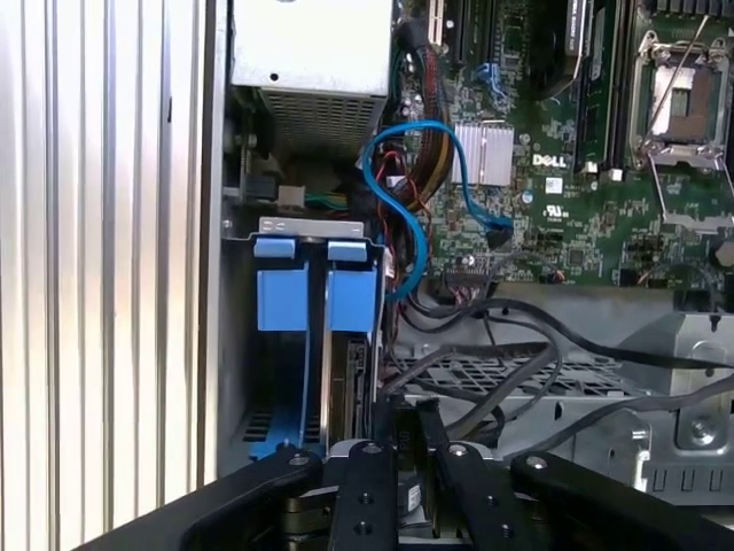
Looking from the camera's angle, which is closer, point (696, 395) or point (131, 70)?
point (696, 395)

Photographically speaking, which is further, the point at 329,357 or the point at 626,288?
the point at 626,288

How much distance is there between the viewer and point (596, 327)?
1.209 feet

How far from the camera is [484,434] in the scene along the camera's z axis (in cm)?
26.3

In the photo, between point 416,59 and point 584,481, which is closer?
point 584,481

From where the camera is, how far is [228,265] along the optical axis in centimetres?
19.3

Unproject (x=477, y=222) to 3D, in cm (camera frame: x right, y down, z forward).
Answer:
(8.3, -4.4, 33.7)

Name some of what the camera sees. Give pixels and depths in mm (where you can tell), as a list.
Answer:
- motherboard [574, 195]: 344 mm
- blue cable [401, 207]

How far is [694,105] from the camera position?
34.6cm

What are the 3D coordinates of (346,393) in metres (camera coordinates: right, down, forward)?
(-0.009, 0.050, 0.205)

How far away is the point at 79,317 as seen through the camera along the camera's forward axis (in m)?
0.33

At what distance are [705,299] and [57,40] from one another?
527 millimetres

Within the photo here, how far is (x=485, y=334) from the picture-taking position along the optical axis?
1.167ft

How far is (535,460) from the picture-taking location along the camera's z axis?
0.319 ft

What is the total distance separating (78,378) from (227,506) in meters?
0.32

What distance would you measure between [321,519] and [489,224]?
0.28 m

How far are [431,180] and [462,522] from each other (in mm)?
218

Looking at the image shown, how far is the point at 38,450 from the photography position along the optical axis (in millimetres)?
333
